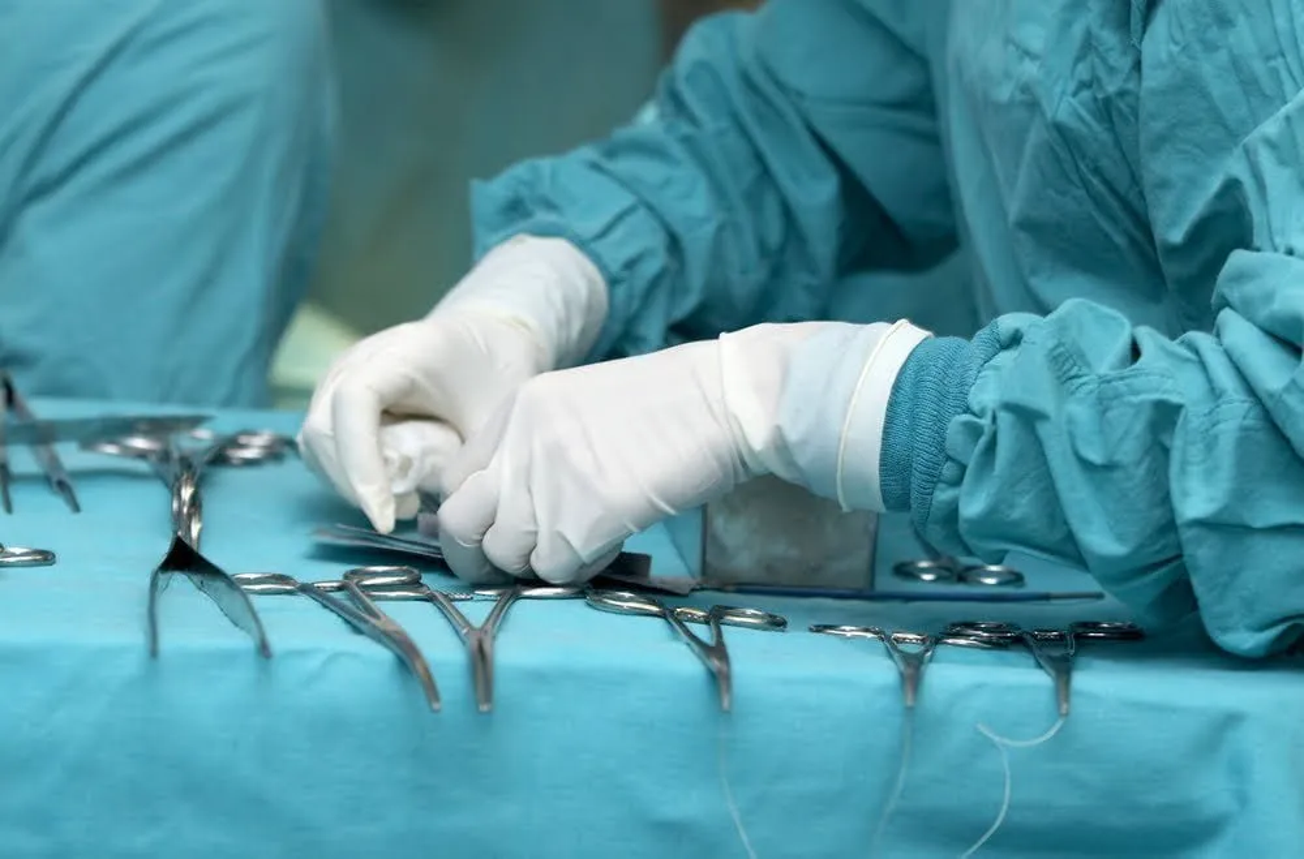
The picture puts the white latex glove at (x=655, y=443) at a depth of 93.2 centimetres.
